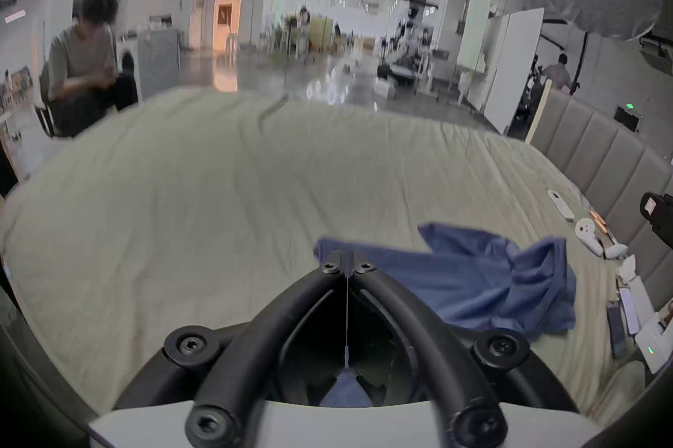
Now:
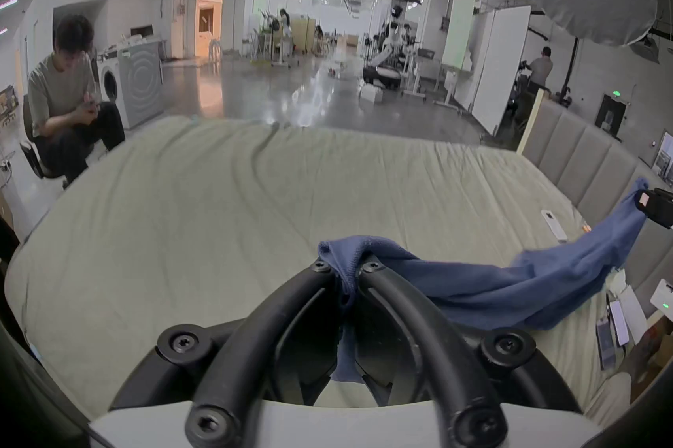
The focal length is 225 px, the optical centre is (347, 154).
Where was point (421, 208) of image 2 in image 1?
[423, 171]
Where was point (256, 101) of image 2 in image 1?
[269, 91]
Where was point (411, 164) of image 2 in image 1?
[416, 136]
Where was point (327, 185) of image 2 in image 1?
[330, 143]
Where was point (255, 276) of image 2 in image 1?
[245, 209]
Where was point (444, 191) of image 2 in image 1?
[448, 160]
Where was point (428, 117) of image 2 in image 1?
[439, 116]
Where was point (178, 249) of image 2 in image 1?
[174, 183]
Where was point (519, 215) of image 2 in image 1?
[526, 191]
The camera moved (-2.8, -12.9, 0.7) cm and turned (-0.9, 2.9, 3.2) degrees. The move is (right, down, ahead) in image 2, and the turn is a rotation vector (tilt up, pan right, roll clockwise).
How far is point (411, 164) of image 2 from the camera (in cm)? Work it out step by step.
Same point in image 1: (416, 136)
Lens distortion: small
Corrected for the turn = (416, 136) rotated by (0.9, -2.9, -3.2) degrees = (403, 129)
Parallax in y = 129 - 164 = -35 px
Pixels from centre = 129 - 154 = -25 px
Depth = (focal length * move down - pixels from centre * move ahead) / parallax = (225 * (-12.9) - (-25) * 0.7) / (-35) = (-2902.5 - (-17.5)) / (-35) = -2885 / (-35) = 82.4 cm
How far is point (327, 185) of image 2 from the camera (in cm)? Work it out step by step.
Same point in image 1: (330, 143)
Lens distortion: small
Corrected for the turn = (330, 143) rotated by (0.9, -2.9, -3.2) degrees = (318, 141)
Parallax in y = 141 - 185 = -44 px
Pixels from centre = 141 - 154 = -13 px
Depth = (focal length * move down - pixels from centre * move ahead) / parallax = (225 * (-12.9) - (-13) * 0.7) / (-44) = (-2902.5 - (-9.1)) / (-44) = -2893.4 / (-44) = 65.8 cm
